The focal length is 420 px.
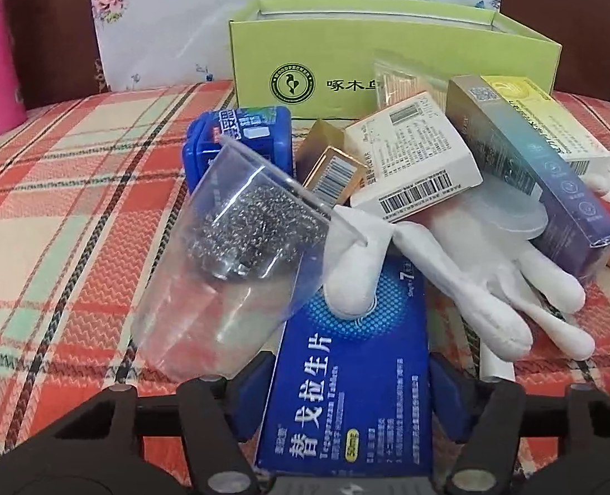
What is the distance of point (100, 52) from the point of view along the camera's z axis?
42.7 cm

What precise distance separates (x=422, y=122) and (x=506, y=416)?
196 mm

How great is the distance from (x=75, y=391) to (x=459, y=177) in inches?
8.02

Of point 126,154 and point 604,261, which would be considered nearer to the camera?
point 604,261

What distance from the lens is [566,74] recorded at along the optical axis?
436 millimetres

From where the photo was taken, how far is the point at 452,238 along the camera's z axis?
7.42 inches

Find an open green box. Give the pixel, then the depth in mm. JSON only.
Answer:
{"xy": [338, 50], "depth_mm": 295}

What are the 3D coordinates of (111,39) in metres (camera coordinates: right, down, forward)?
(-0.240, -0.249, 0.418)

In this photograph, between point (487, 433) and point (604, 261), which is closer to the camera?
point (487, 433)

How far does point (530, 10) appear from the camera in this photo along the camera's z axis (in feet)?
1.280

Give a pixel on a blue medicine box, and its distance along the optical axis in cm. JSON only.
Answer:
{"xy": [357, 346], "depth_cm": 14.2}

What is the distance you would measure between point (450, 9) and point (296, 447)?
46.5 cm

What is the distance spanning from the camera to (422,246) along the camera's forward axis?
0.588 ft

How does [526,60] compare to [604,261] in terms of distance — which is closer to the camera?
[604,261]

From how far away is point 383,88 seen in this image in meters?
0.304

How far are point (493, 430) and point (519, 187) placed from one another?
14.9 centimetres

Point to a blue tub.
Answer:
(240, 134)

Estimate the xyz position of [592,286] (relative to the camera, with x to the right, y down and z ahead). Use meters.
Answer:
(0.160, 0.021, 0.191)

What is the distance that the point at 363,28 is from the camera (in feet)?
0.925

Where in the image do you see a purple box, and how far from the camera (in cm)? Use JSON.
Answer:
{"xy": [541, 184], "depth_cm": 16.7}

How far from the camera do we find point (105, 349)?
172 millimetres
